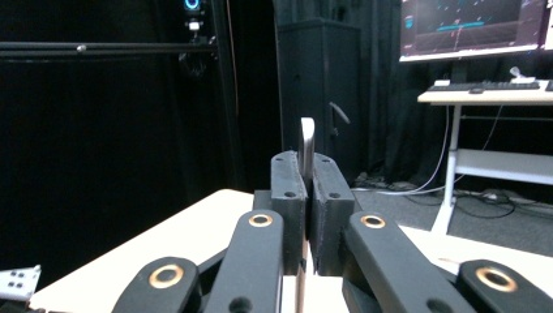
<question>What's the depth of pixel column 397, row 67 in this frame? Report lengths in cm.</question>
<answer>Roughly 190 centimeters.</answer>
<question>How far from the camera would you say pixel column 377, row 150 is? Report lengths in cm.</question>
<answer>Pixel column 377, row 150 sits about 217 centimeters away.</answer>
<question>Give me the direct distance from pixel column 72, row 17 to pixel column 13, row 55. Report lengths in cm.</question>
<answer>Roughly 31 centimeters in a straight line.</answer>
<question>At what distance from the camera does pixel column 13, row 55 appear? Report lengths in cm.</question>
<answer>It's 87 centimeters away.</answer>
